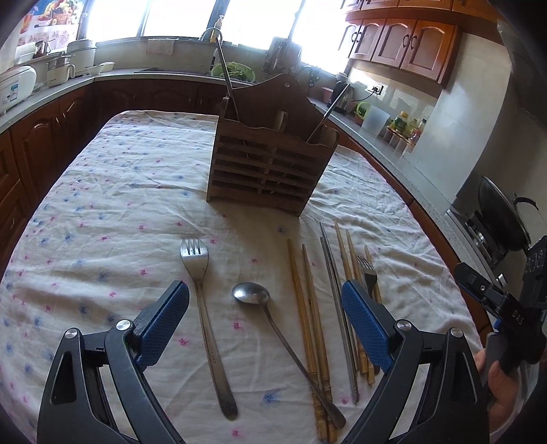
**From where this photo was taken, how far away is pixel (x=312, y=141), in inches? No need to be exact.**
11 inches

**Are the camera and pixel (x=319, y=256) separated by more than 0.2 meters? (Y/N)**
Y

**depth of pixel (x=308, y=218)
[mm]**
312 millimeters

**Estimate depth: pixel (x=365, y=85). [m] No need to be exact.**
1.36 meters

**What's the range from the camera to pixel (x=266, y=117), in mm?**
259 millimeters

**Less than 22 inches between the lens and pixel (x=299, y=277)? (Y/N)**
Y

